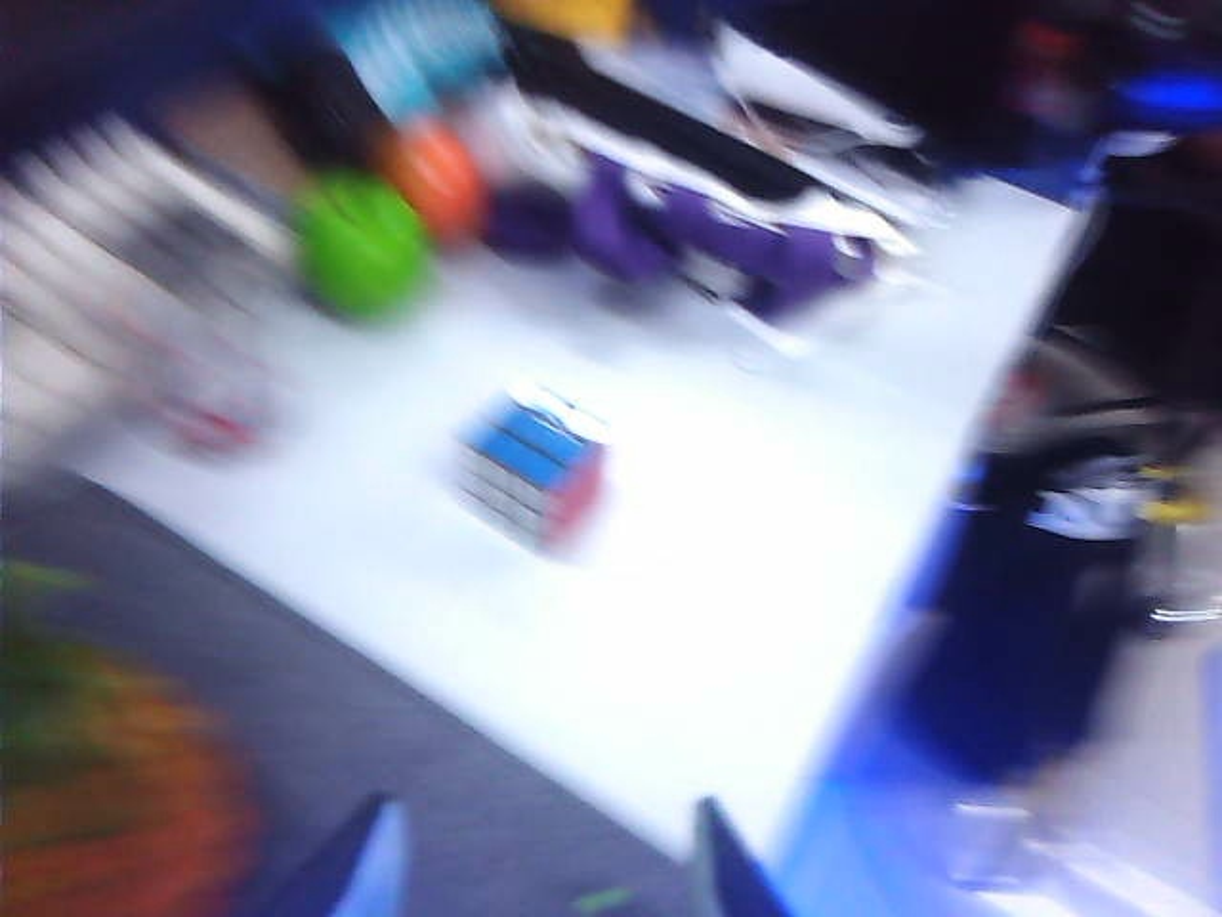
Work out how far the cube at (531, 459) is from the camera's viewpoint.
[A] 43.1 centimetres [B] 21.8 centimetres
A
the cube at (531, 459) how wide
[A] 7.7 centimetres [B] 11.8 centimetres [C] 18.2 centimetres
A
